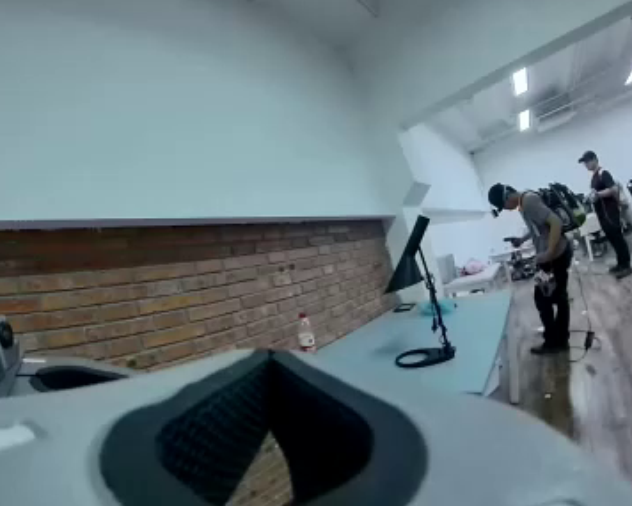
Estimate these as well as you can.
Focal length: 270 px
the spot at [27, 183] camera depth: 1.6 ft
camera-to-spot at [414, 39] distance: 5.8 ft
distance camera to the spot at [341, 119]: 5.9 ft
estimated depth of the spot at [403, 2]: 5.6 ft
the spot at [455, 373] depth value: 2.7 ft
